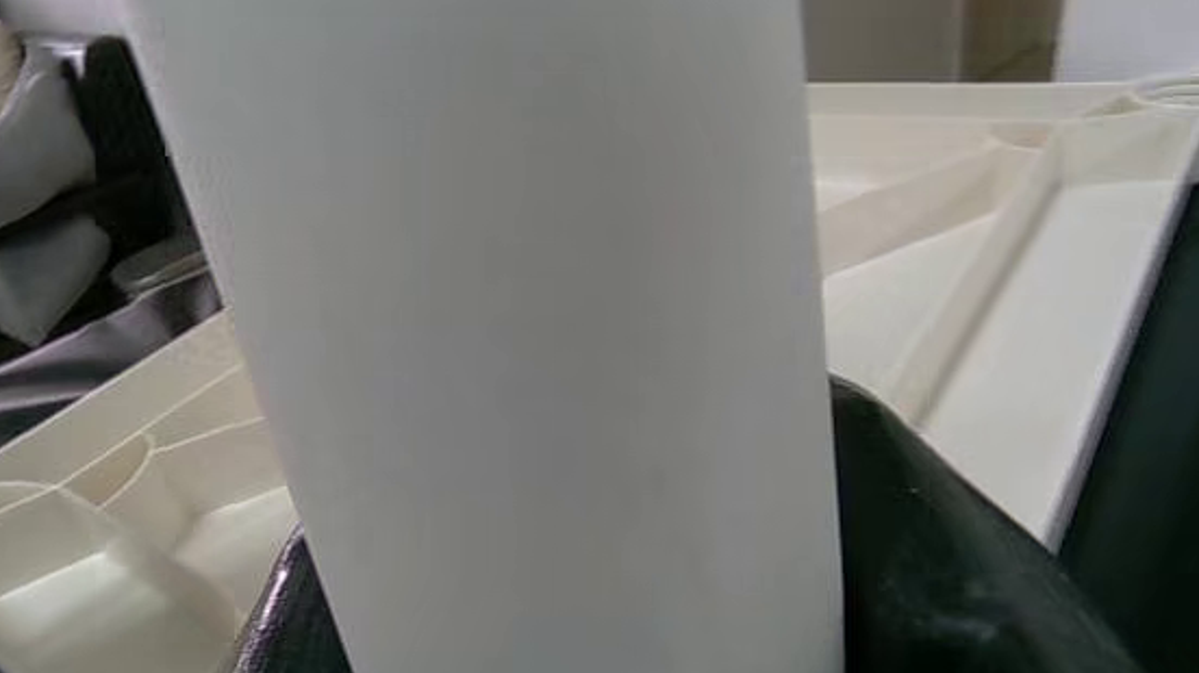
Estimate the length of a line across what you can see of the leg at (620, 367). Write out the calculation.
True size: about 3.7 cm
Edge pixels: (260, 395), (821, 352)
Size in the image = sqrt((821 - 260)^2 + (395 - 352)^2) = 563 px
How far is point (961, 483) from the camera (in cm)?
6.6
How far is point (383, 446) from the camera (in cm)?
5.4
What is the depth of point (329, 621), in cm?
6.3
